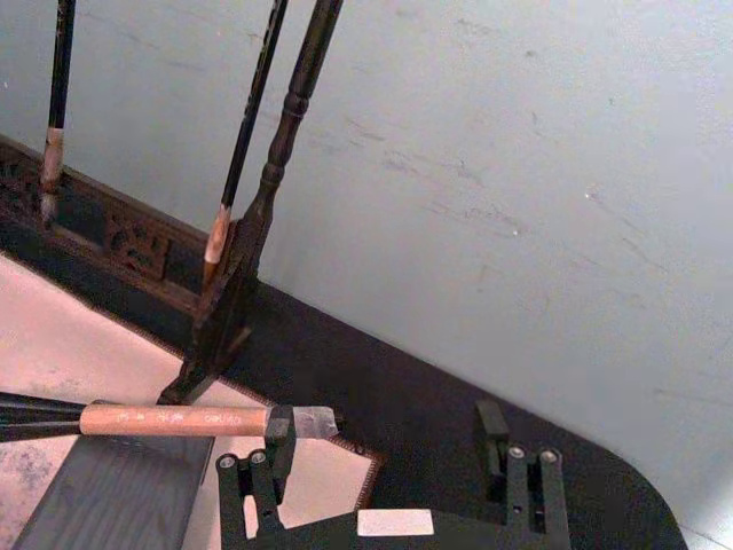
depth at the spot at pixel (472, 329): 0.436 m
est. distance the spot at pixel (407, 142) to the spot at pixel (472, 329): 0.186 m
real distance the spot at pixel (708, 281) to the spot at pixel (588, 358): 0.115 m
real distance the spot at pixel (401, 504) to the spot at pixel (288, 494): 0.078 m
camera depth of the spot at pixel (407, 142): 0.392 m
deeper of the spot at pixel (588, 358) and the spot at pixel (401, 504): the spot at pixel (588, 358)
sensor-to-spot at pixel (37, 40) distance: 0.458 m
